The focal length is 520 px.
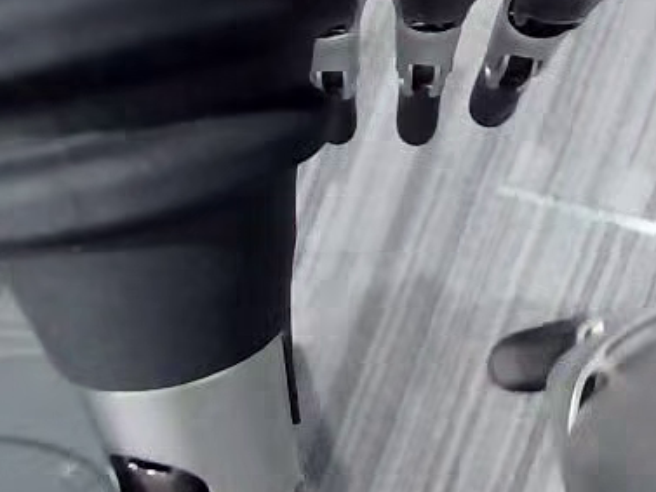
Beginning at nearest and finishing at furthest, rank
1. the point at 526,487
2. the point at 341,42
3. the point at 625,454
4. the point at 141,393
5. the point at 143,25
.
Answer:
the point at 143,25, the point at 141,393, the point at 341,42, the point at 625,454, the point at 526,487

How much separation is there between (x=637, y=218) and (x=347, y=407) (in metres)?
0.38

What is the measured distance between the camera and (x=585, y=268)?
1.825 ft

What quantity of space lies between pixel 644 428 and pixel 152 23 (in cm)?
16.9

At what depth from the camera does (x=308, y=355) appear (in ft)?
2.13

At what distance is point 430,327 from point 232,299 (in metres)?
0.56

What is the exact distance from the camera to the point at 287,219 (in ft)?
0.23

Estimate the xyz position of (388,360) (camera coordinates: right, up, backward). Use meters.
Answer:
(0.071, -0.133, -0.613)

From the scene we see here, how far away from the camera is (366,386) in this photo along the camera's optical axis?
2.030 ft

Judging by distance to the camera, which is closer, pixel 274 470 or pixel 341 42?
pixel 274 470

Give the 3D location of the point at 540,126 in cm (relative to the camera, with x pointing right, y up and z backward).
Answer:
(24.0, 13.6, -59.4)

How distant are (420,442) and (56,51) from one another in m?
0.60

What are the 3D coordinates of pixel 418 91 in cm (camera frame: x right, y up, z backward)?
(2.8, 4.8, -16.4)

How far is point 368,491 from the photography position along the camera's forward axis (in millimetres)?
600

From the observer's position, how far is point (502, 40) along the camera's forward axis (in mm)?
135

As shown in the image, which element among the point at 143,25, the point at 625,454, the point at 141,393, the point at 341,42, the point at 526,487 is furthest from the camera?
the point at 526,487

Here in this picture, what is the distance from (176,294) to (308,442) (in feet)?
2.03

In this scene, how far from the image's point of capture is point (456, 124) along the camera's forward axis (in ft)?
2.06

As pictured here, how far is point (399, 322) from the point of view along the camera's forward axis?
0.62 m

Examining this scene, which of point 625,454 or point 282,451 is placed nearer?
point 282,451

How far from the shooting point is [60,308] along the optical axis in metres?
0.06

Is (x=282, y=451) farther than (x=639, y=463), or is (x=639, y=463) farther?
(x=639, y=463)

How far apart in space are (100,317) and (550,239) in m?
0.58
